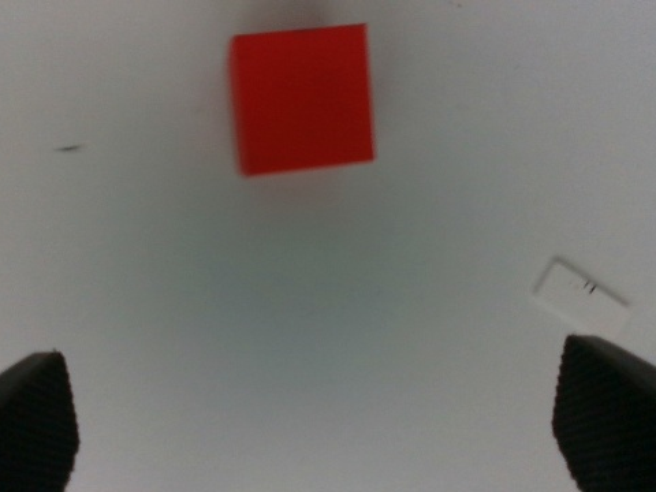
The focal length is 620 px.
what's the real distance point 286,338 to point 43,283
Report lengths in inches.

Around 4.3 inches, point to point.

Point 250,62 and point 495,174: how much farther off is the second one? Report lengths in inches.

Estimated 3.2 inches.

How far into the scene is point 608,37, counting from the camera? Report lengths in inches.

I'd estimate 11.9 inches.

What's the distance from my viewpoint to point 43,283? Report lengths in inches.

Its depth is about 10.2 inches.

How far does the camera sit from point 286,338? Report lengths in inches.

About 11.1 inches from the camera.

If I'm looking through this camera, how far away is point 237,413? Report lengths in inches.

It's 11.1 inches away.

